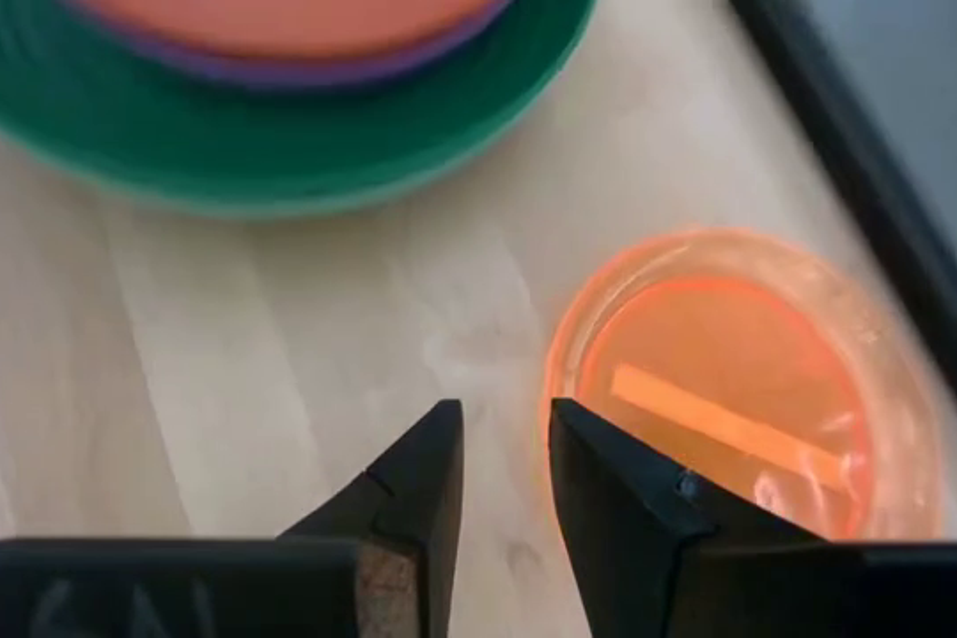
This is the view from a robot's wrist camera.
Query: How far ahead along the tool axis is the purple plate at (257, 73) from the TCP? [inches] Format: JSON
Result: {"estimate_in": 3.8}
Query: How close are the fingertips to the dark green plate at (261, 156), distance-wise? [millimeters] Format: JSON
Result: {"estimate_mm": 117}
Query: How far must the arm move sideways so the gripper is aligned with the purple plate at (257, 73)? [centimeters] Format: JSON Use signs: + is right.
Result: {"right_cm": -6.9}
